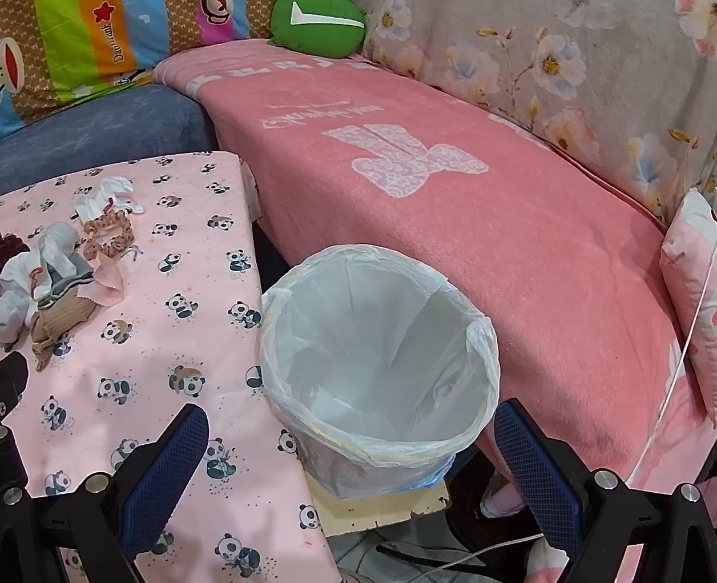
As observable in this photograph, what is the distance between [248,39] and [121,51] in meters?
0.47

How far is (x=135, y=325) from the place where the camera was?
309 mm

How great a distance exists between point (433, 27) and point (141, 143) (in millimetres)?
891

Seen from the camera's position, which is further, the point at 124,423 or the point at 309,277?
the point at 309,277

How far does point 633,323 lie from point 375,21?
3.904 ft

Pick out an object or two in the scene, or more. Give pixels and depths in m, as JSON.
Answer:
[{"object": "lined bin", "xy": [380, 349], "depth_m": 0.516}]

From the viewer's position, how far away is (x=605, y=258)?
0.49 metres

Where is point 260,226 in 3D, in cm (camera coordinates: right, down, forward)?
(-20.0, -13.4, 69.8)

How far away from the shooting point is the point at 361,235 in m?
0.48

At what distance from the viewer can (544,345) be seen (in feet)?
1.16

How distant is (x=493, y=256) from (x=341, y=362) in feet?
0.88

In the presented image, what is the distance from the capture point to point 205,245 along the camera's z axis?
401mm

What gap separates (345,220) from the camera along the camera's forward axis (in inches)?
19.30

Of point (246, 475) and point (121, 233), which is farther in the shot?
point (121, 233)

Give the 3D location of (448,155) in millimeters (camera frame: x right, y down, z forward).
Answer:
(165, -252, 605)

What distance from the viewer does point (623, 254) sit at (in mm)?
507

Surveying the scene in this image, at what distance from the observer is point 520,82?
0.77 m

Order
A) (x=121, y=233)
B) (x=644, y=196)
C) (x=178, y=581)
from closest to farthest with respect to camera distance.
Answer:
(x=178, y=581) < (x=121, y=233) < (x=644, y=196)
